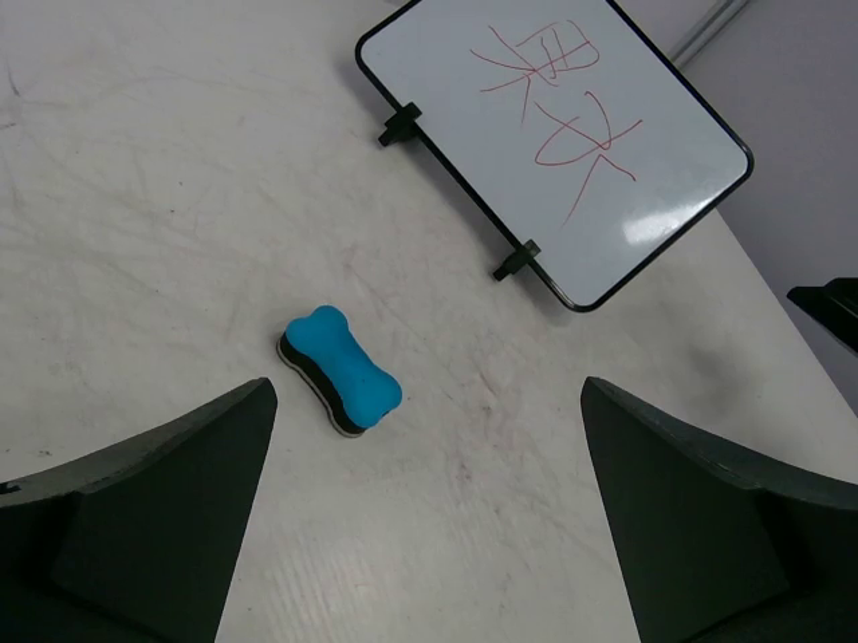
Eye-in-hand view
Tip to tip, the small blue bone-shaped eraser measures about 3in.
Along the camera's viewing axis, the small blue bone-shaped eraser is 11in out.
